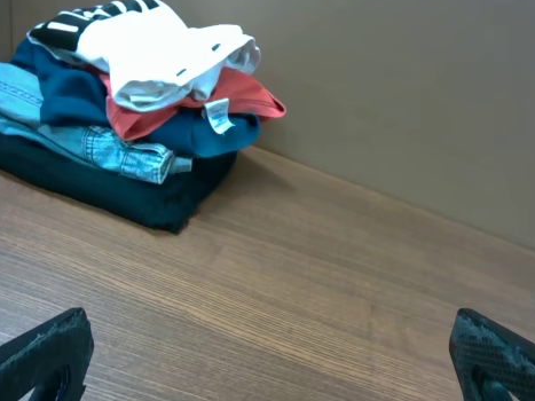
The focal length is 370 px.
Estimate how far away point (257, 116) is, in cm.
46.7
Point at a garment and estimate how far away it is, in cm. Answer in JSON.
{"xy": [157, 205], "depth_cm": 37.3}
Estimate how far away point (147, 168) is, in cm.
37.2
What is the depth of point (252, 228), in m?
0.431
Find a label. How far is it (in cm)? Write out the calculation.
Location: (217, 108)
Edges: (216, 101), (223, 133)
Span in pixels = √((223 − 216)² + (133 − 101)²) = 33 px
Actual span ≈ 3.5 cm
Depth = focal length × actual span / span in pixels = 370 × 3.5 / 33 = 39.2 cm
